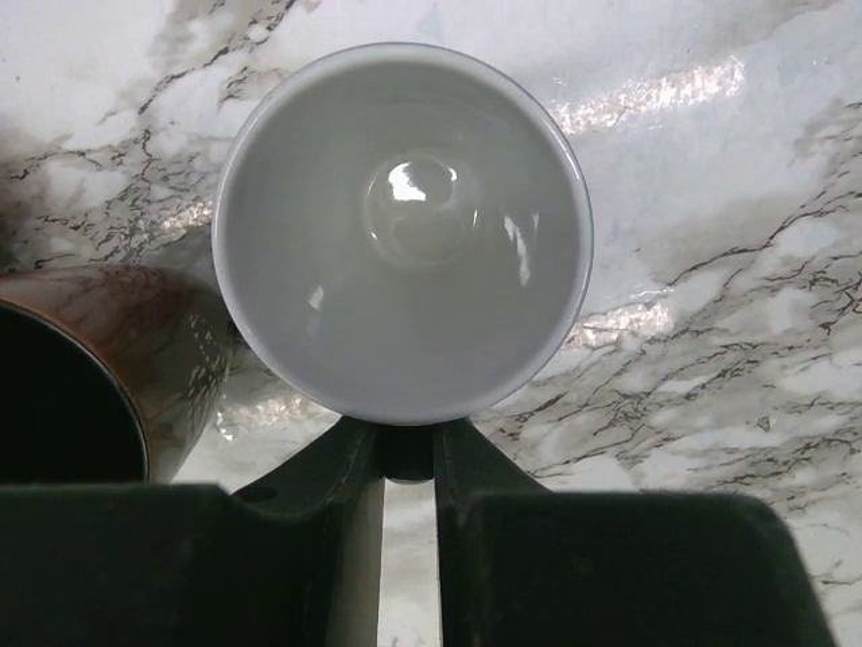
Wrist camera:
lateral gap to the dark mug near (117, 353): Left 59 millimeters.
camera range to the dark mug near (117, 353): 107 millimeters.
